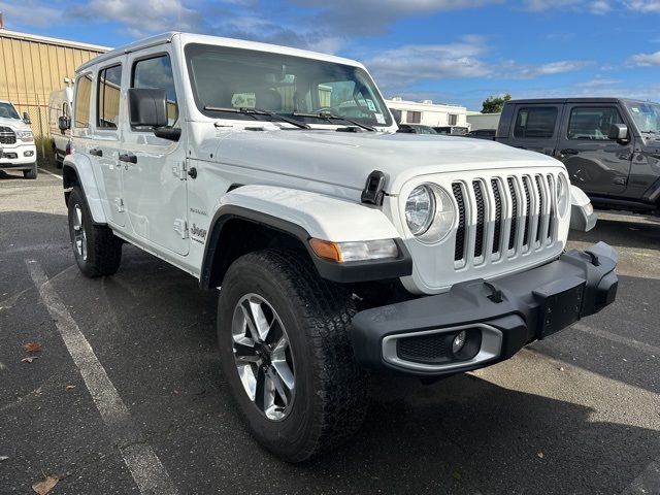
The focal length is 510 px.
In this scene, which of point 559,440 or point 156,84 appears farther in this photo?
point 156,84

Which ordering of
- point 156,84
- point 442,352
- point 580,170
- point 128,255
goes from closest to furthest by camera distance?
point 442,352 < point 156,84 < point 128,255 < point 580,170

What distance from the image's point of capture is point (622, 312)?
454 centimetres

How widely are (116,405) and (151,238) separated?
51.6 inches

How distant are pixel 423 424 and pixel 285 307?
1.16 m

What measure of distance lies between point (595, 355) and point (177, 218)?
10.0 ft

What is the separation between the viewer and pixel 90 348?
3.59 meters

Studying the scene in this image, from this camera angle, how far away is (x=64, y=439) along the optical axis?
2557mm

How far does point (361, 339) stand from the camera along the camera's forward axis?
74.6 inches

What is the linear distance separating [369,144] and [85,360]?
2388 millimetres

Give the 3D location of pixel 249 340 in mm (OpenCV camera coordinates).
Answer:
(-414, 478, 2615)

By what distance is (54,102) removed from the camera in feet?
55.9

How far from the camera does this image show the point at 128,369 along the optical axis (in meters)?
3.30

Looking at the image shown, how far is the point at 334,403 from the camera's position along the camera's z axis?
2.09 meters

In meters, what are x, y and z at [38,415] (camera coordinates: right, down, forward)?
(-1.58, 0.91, 2.77)

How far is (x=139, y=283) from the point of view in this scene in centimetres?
503

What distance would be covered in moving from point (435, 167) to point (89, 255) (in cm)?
392

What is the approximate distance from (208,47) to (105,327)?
2.23 m

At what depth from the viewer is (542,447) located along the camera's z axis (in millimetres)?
2588

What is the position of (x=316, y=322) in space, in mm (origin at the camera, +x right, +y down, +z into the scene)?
(-56, 301, 2057)

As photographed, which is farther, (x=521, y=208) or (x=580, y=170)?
(x=580, y=170)

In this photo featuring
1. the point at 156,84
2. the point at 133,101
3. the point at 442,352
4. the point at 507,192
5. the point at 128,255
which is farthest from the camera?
the point at 128,255

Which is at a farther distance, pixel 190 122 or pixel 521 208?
pixel 190 122
